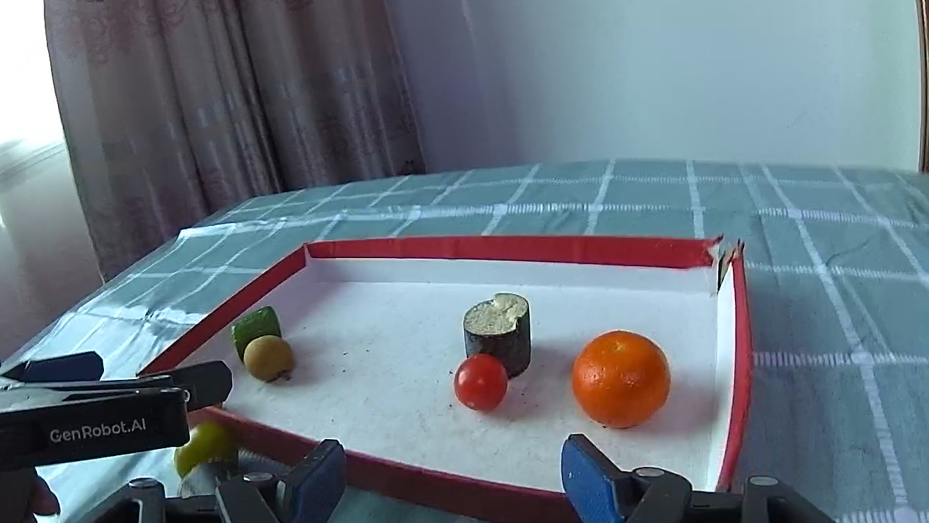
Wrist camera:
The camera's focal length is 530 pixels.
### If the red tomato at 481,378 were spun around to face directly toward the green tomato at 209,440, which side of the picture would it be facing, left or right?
left

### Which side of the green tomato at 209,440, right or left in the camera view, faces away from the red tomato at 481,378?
left

